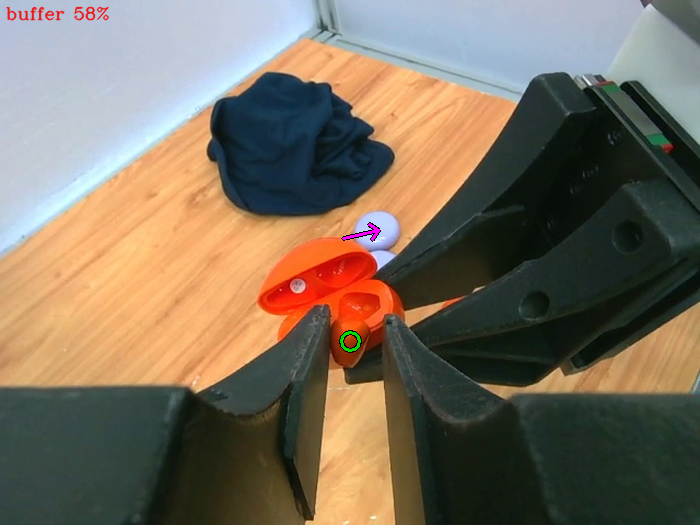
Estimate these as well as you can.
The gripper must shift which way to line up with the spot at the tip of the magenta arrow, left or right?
right
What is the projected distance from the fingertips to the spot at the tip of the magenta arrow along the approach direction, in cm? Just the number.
24.2
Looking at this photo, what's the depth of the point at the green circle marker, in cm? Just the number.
14.9
